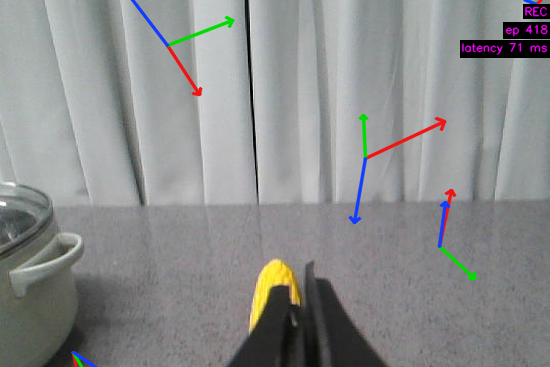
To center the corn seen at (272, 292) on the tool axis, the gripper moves 0.7 cm to the left and 1.1 cm up.
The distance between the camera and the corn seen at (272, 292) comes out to 10.8 cm.
